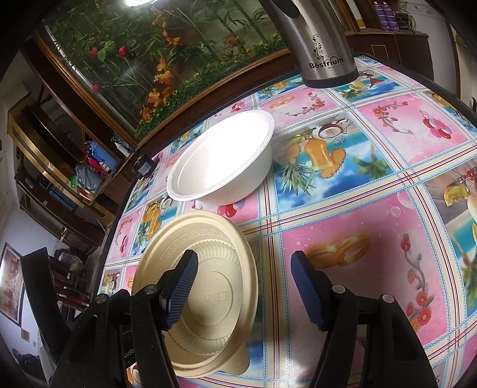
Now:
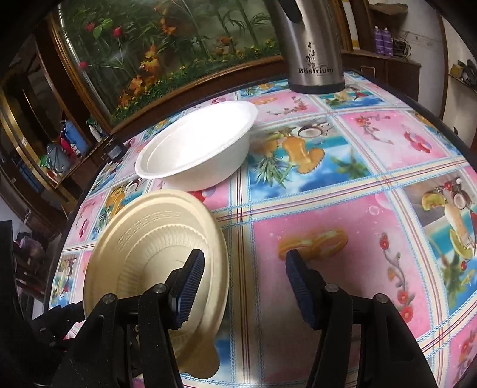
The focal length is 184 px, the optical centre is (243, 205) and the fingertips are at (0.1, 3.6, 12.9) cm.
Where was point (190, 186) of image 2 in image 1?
[221, 201]
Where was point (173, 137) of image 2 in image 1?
[198, 154]
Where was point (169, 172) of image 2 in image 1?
[200, 193]
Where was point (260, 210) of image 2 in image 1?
[288, 219]
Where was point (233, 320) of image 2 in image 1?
[266, 326]
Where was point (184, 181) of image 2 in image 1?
[215, 198]
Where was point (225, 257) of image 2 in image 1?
[253, 267]
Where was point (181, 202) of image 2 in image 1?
[211, 221]
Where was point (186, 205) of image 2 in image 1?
[215, 224]
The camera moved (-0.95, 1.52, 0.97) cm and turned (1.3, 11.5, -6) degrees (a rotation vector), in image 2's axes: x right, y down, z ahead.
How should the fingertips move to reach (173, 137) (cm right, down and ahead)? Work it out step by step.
Match in image 1: (198, 154)
Lens distortion: too large to triangulate
Depth by eye ≈ 23.4 cm
Right of the camera ≈ -10.0 cm
Down from the camera ≈ -9.6 cm
From the fingertips = (right, down, depth) − fingertips = (-10.0, -9.6, 23.4) − (0.1, 3.6, 12.9) = (-10.1, -13.2, 10.5) cm
Between the fingers? no
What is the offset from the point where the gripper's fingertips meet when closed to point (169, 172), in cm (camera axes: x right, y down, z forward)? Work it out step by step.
Match in image 1: (200, 193)
Lens distortion: too large to triangulate
Depth by eye ≈ 14.2 cm
Right of the camera ≈ -6.1 cm
Down from the camera ≈ -2.7 cm
From the fingertips = (right, down, depth) − fingertips = (-6.1, -2.7, 14.2) − (0.1, 3.6, 12.9) = (-6.2, -6.3, 1.3) cm
Between the fingers? no
